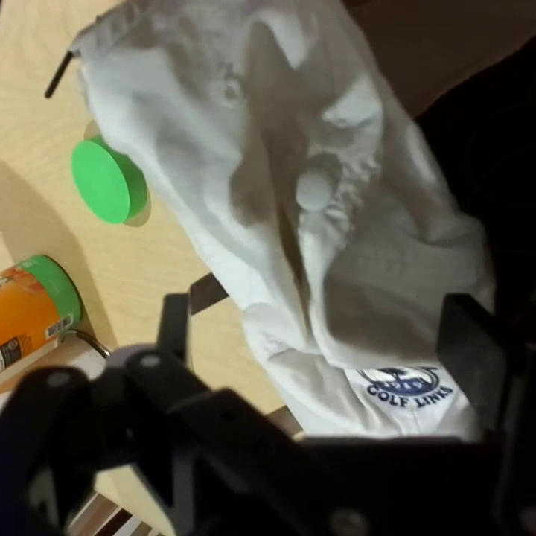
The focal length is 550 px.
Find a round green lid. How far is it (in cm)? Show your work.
Pixel: (107, 176)
Endpoints: (76, 146), (136, 213)
Size in pixels = √((136 − 76)² + (213 − 146)²) = 90 px
Real size ≈ 7.0 cm
Depth = focal length × real size ÷ size in pixels = 550 × 7.0 ÷ 90 = 42.8 cm
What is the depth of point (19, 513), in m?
0.079
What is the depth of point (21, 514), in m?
0.079
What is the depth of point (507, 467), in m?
0.080
